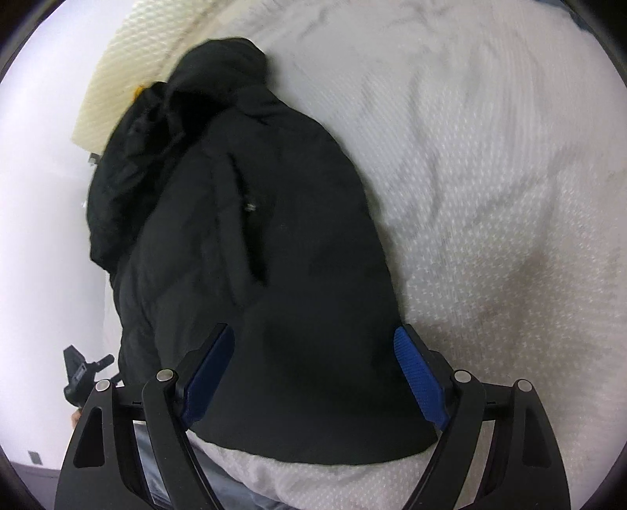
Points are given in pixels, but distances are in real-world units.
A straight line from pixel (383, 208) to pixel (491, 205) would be 2.9 in long.
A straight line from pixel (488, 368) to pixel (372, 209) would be 5.0 in long.
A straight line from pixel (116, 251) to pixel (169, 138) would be 11.5 in long.
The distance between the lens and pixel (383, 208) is 6.0 in.
